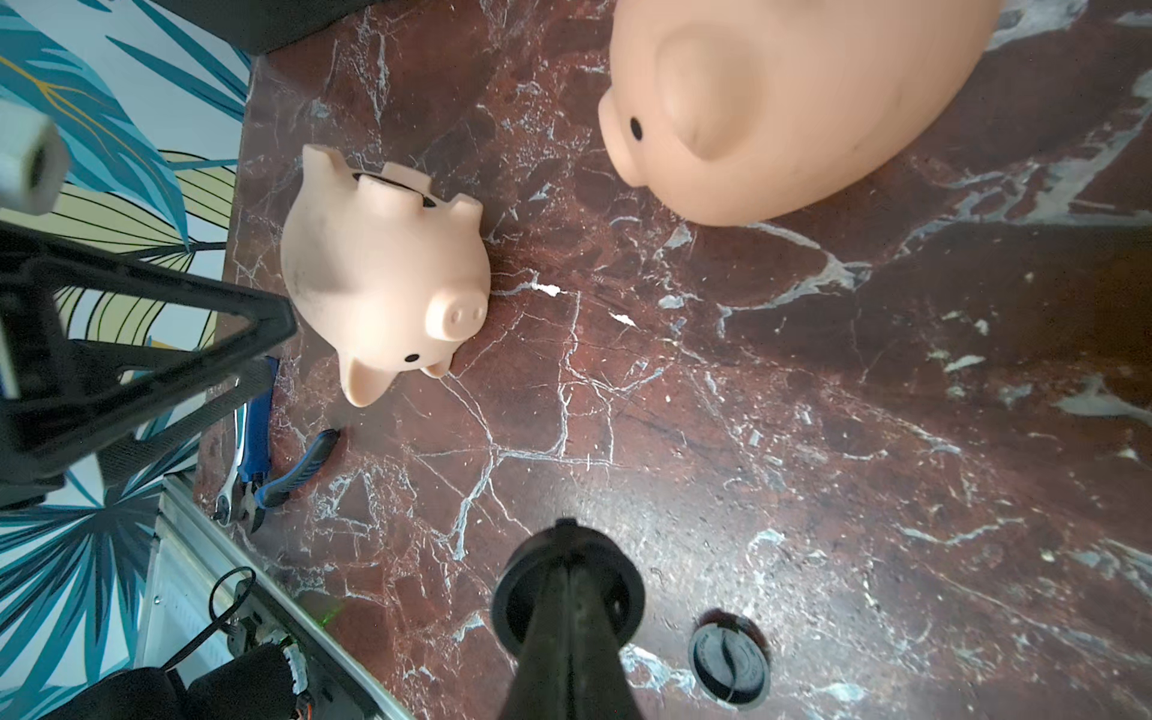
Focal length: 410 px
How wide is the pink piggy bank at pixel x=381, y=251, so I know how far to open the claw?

0.109 m

